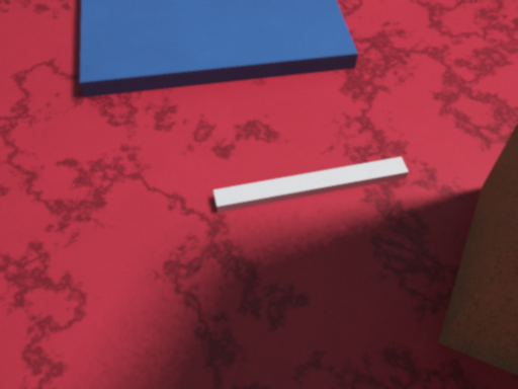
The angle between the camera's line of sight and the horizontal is 54°.
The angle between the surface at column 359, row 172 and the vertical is 90°.
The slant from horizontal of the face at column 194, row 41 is 0°.
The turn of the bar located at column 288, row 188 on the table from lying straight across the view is 13°.
